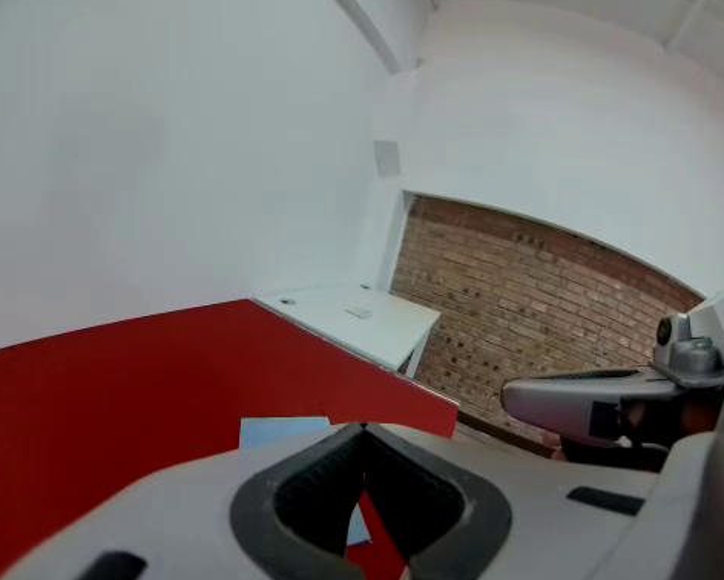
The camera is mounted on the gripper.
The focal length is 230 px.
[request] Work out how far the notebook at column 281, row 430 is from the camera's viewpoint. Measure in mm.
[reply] 322 mm.
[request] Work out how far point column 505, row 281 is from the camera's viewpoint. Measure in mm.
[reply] 1346 mm.
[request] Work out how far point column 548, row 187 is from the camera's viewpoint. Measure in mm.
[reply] 1062 mm.
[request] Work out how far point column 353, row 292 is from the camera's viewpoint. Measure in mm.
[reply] 1324 mm.
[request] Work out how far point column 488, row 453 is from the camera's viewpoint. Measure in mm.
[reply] 62 mm.
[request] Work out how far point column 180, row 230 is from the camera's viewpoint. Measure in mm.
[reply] 566 mm.
